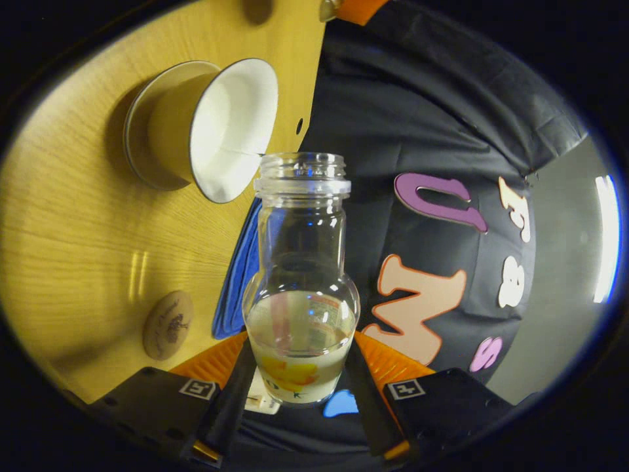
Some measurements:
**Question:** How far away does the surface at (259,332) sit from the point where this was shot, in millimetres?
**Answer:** 80 mm.

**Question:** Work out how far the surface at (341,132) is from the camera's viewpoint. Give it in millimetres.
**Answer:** 632 mm.

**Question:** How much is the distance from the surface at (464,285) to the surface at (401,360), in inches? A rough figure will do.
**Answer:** 24 in.

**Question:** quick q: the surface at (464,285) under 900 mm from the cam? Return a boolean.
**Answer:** True

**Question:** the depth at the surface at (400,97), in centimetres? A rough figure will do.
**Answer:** 61 cm.

